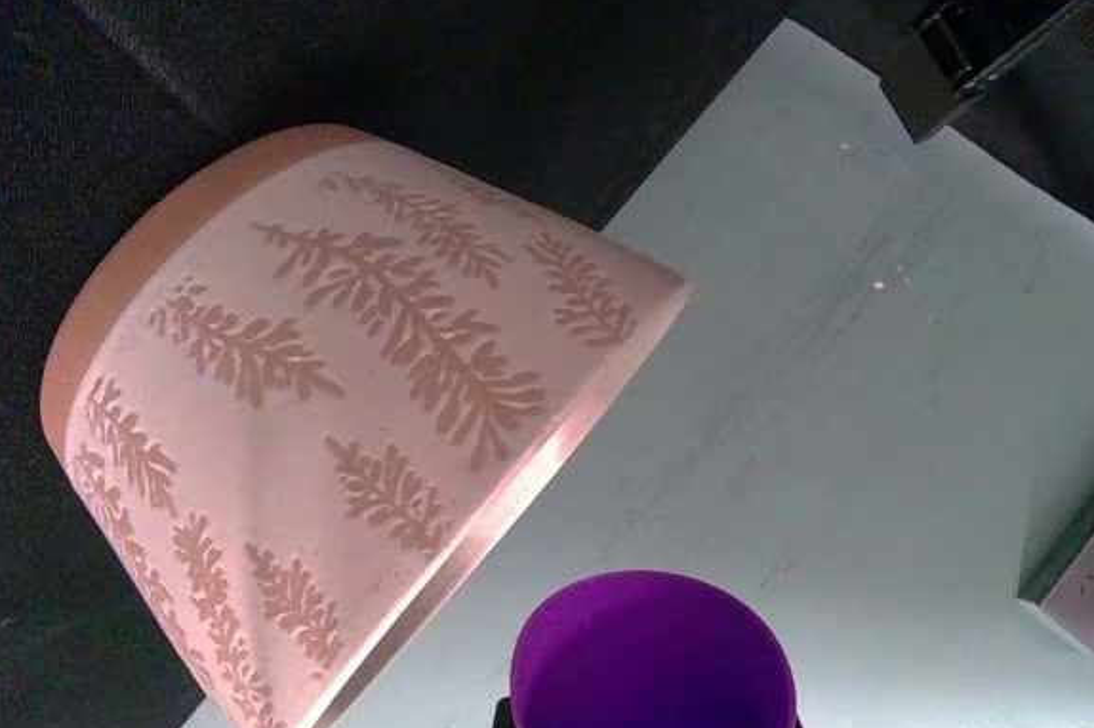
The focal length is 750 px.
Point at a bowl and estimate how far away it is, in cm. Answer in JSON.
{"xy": [347, 410], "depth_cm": 11.1}
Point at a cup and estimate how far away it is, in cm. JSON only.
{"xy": [650, 721], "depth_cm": 16.5}
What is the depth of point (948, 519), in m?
0.73
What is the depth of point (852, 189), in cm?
74.1
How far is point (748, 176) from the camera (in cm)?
74.0
